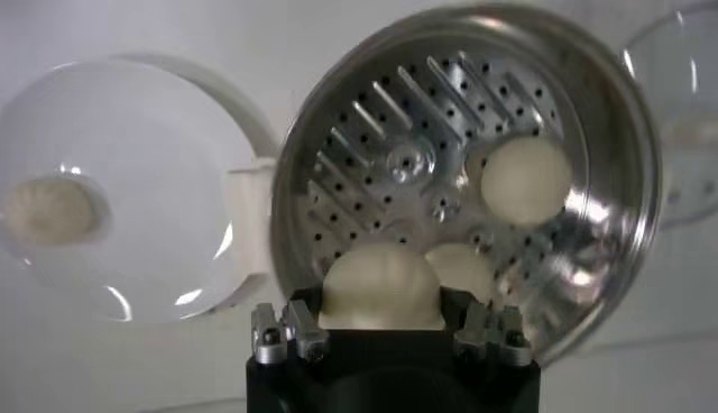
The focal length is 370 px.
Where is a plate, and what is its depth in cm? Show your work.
Position in the image: (110, 125)
Opposite edges: (126, 62), (126, 321)
Size in the image = 321 − 62 = 259 px
Real size ≈ 32.3 cm
Distance = focal length × real size ÷ size in the image = 370 × 32.3 ÷ 259 = 46.1 cm
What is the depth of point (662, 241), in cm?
54.1
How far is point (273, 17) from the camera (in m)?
0.413
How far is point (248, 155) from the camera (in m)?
0.424
